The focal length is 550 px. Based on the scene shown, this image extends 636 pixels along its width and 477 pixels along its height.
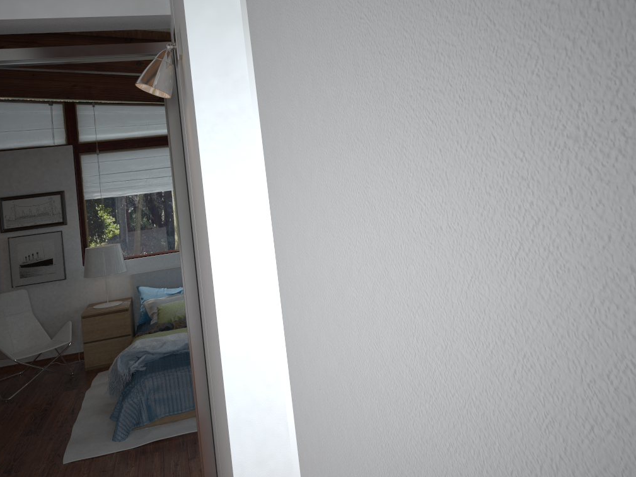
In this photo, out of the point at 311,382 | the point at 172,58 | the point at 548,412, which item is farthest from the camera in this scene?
the point at 172,58

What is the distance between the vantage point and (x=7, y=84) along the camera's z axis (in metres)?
5.71

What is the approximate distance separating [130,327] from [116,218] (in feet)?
4.24

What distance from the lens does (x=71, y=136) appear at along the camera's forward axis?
588cm

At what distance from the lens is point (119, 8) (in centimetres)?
205

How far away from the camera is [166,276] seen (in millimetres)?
6085

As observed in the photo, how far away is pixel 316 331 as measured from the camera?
477mm

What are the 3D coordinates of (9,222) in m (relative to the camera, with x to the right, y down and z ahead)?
(-3.14, -0.16, 5.64)

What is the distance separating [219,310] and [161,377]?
265cm

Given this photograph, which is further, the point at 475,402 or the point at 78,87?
the point at 78,87

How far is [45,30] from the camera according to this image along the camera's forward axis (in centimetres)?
212

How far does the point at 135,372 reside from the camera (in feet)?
13.7

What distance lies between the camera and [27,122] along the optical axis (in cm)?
574

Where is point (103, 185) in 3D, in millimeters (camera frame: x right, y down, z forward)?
(-2330, -572, 5966)

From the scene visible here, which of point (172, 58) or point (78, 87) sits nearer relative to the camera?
point (172, 58)

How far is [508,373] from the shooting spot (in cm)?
21

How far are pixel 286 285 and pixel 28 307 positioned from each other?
564cm

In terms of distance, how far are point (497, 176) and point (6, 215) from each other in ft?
20.7

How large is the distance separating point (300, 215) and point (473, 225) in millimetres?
273

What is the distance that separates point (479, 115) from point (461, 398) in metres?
0.12

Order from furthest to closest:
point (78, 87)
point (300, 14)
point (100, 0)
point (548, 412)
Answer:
point (78, 87) > point (100, 0) > point (300, 14) > point (548, 412)

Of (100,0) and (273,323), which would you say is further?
(100,0)

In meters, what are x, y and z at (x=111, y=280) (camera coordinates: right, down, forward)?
(-2.18, 0.43, 5.97)
